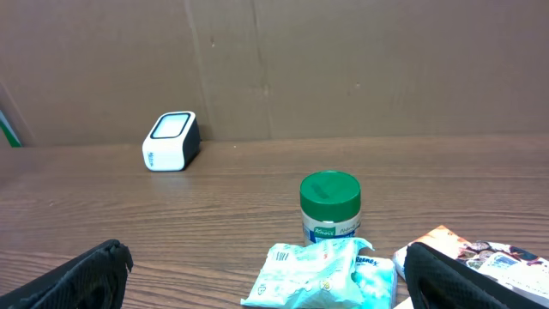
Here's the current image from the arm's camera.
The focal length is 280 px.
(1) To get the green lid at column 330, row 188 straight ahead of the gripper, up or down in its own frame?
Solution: down
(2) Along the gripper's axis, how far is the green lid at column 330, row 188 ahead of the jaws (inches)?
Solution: 7.3 inches
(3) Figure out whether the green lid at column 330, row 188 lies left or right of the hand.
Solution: right
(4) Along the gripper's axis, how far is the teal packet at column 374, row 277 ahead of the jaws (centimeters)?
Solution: 11.5 centimeters
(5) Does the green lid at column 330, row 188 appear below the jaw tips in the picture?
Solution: no
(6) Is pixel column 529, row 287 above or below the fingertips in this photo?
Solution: below
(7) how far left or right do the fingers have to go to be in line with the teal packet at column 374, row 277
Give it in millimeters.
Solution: 94 millimeters to the right
